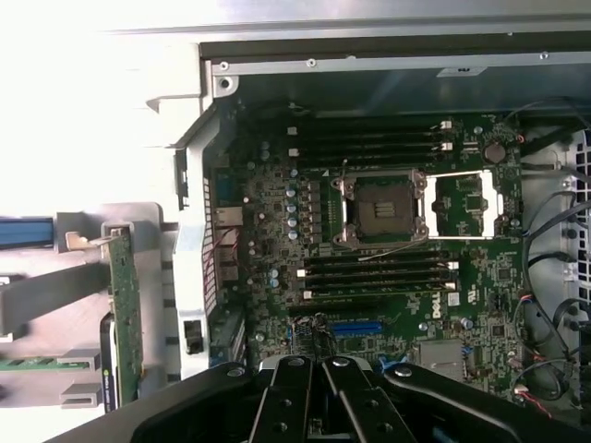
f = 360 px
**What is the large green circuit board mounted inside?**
An open metal computer case

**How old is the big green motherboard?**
The photo doesn't show how old the motherboard is, so I can't tell.

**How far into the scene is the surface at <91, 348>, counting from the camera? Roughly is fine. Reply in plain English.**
Its depth is about 37cm.

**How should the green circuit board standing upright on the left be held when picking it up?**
Gently, by its edges

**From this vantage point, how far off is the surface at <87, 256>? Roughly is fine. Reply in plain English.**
Roughly 37cm from the viewpoint.

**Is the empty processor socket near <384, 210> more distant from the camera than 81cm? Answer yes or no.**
No

